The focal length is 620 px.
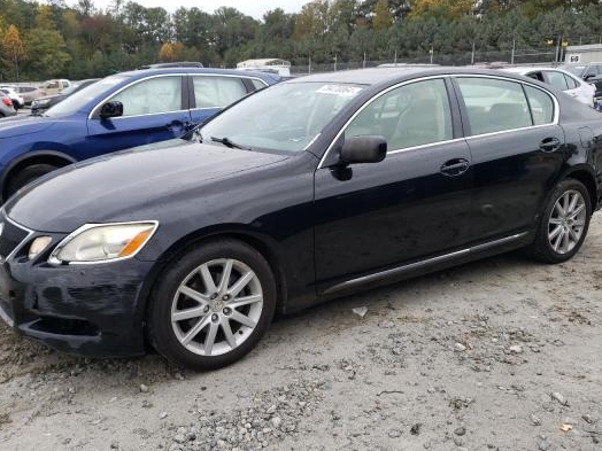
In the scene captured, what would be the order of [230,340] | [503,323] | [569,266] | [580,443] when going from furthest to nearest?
[569,266] > [503,323] > [230,340] > [580,443]

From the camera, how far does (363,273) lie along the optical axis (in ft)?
12.6

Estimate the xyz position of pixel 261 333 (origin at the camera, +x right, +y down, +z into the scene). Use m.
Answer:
(-0.22, 0.61, 3.48)

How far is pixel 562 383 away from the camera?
3.22 m

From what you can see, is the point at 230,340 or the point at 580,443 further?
the point at 230,340

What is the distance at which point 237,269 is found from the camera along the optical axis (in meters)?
3.33

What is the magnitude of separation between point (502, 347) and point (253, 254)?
1.58 metres

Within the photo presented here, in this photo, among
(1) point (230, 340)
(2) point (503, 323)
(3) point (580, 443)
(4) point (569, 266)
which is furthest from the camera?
(4) point (569, 266)

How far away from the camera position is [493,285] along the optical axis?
182 inches

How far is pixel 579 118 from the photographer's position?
5.06 meters

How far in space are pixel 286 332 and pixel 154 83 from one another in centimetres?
432

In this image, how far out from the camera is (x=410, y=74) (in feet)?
14.0

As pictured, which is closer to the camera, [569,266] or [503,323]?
[503,323]

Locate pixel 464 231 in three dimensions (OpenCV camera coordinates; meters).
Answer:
(1.13, 0.04, 4.27)

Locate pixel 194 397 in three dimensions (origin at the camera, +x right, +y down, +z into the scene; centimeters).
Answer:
(-54, 87, 311)

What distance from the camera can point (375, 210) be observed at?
3.77 meters

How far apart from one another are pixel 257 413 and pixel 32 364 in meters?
1.39

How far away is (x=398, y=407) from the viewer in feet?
9.87

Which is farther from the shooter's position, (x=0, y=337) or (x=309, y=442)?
(x=0, y=337)

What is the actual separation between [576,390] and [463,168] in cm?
163

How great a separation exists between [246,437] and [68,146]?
471 centimetres

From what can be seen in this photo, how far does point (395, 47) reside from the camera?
7563 cm

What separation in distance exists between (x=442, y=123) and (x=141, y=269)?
2.33m
